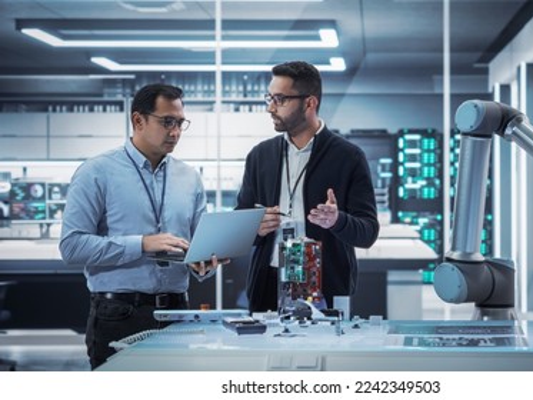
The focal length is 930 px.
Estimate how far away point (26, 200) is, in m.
6.32
